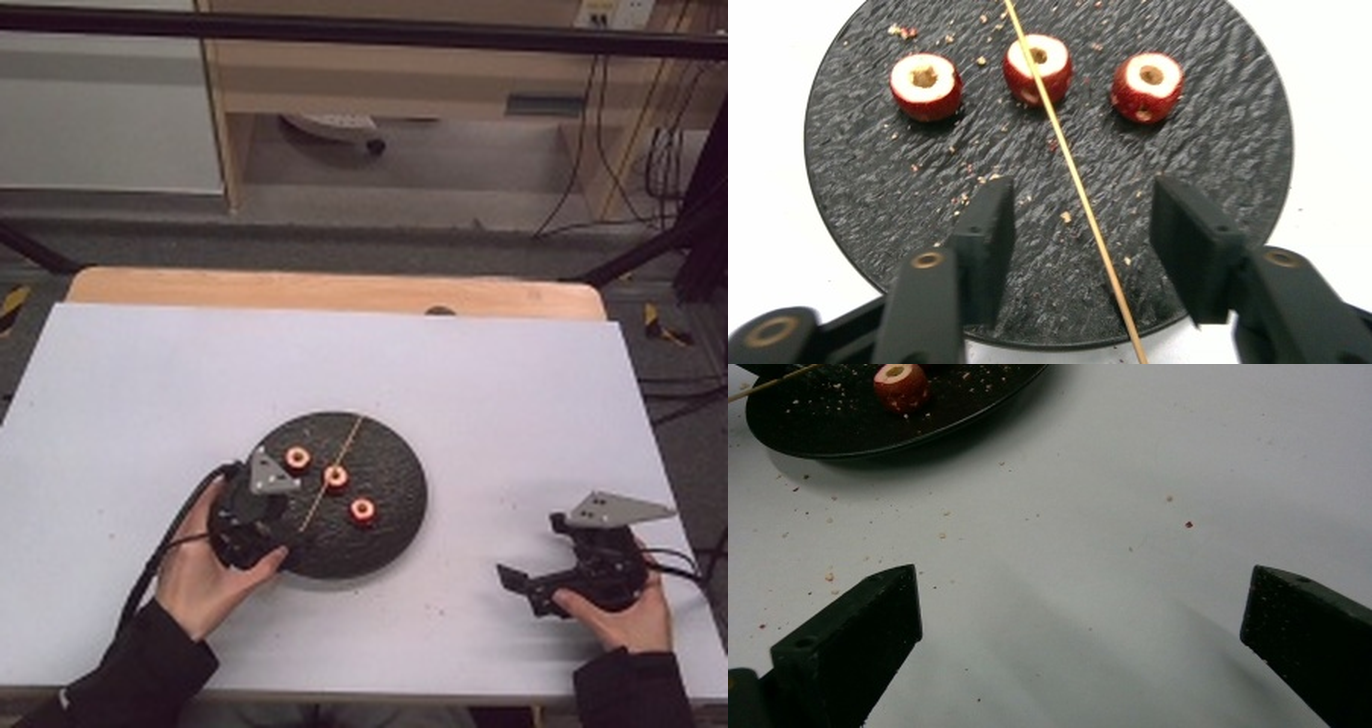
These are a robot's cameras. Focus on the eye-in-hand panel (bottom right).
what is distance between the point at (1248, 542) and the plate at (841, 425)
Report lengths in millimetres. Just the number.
220

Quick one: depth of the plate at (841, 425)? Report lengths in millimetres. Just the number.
192

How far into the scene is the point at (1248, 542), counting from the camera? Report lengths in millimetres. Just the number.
126

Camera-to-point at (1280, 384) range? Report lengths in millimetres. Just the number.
174

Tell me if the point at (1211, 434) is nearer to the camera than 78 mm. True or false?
false

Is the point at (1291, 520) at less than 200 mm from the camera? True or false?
true

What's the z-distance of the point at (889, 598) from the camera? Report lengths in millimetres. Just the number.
74

